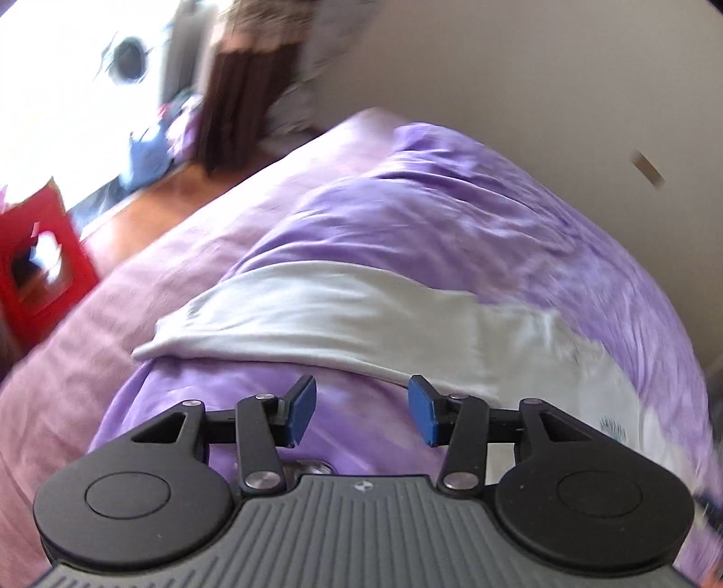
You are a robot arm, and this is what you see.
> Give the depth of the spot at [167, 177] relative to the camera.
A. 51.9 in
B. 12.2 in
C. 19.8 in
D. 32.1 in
A
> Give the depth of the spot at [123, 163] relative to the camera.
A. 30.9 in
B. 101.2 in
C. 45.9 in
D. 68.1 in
C
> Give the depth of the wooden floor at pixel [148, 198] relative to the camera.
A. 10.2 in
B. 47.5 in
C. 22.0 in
B
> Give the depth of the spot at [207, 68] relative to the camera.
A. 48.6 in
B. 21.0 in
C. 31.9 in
A
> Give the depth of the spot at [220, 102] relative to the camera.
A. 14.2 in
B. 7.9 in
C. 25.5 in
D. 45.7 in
D
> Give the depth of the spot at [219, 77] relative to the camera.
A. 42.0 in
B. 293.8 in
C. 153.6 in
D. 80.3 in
A
